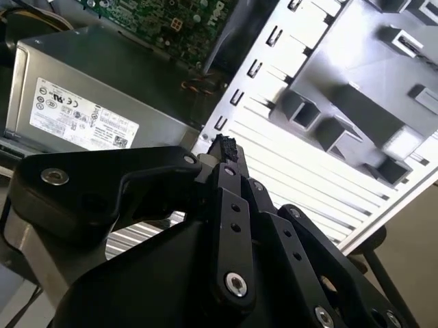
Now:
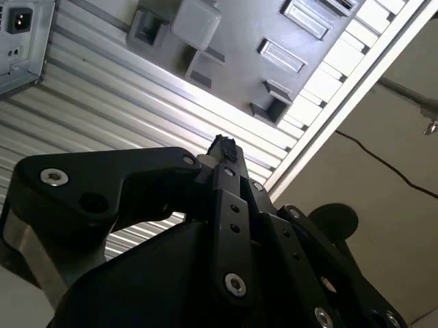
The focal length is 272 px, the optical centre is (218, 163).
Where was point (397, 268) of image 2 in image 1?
[421, 278]
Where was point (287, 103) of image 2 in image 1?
[407, 169]
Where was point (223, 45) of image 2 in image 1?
hidden
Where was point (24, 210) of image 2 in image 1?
on the gripper
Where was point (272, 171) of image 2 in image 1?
[368, 216]
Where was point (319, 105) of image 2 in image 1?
[421, 163]
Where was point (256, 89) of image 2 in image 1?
[373, 153]
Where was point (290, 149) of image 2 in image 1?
[388, 198]
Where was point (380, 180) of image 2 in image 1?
hidden
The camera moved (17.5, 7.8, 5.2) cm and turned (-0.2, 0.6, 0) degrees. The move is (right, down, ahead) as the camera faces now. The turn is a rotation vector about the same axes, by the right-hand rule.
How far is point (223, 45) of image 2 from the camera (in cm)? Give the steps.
Match in image 1: hidden, so can't triangulate
Estimated depth ~ 31.8 cm
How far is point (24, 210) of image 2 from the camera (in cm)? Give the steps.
Match in image 1: it moves with the camera, so can't triangulate
Estimated depth ~ 6.6 cm
